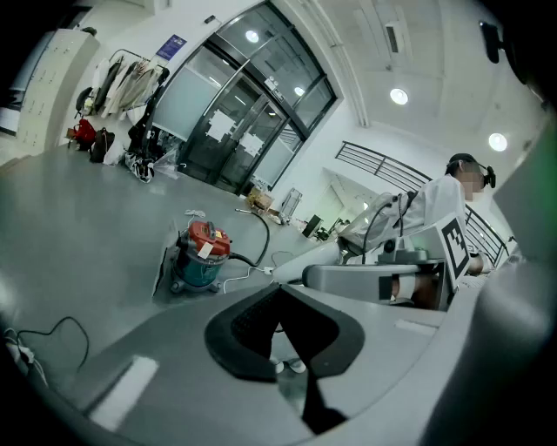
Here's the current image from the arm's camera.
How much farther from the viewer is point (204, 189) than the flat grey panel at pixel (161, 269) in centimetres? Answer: 195
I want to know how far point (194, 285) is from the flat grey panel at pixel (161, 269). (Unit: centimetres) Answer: 31
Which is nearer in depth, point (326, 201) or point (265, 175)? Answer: point (265, 175)
